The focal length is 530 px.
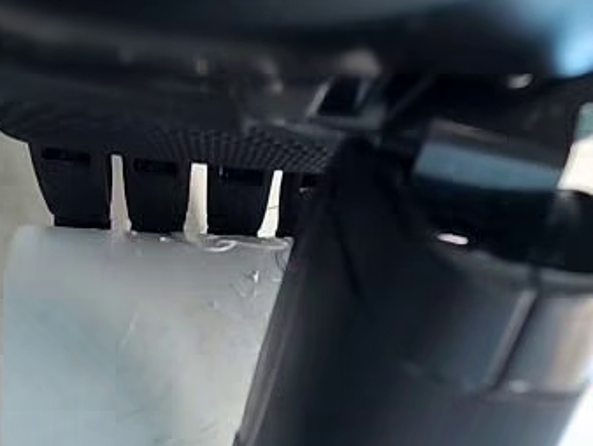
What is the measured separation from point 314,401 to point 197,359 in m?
0.043

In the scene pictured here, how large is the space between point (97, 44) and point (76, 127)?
0.034 m

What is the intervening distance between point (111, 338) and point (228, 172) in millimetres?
39

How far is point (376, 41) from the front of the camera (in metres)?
0.052

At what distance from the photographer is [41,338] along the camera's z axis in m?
0.095

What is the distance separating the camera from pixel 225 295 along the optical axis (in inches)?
3.98

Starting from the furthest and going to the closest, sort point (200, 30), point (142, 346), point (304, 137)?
1. point (142, 346)
2. point (304, 137)
3. point (200, 30)

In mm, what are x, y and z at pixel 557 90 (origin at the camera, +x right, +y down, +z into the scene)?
(26, -13, 58)

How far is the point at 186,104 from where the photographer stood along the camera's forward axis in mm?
57

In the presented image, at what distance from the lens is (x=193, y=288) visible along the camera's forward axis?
0.330 feet

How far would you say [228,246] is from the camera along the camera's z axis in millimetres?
110

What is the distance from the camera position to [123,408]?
90 millimetres

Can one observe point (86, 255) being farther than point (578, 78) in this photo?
Yes

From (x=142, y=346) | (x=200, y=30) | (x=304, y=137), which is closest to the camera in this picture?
(x=200, y=30)

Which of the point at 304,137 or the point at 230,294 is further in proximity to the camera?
the point at 230,294

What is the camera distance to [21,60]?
51 mm

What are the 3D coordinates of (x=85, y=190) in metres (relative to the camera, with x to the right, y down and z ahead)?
(-0.046, -0.007, 0.114)

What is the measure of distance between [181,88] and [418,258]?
0.094 ft

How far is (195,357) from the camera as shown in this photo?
9.5 centimetres

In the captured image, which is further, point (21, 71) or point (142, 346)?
point (142, 346)

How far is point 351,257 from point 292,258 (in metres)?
0.012

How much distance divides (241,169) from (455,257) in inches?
2.40

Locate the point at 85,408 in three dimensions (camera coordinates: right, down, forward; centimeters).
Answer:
(-3.8, 3.3, 9.0)
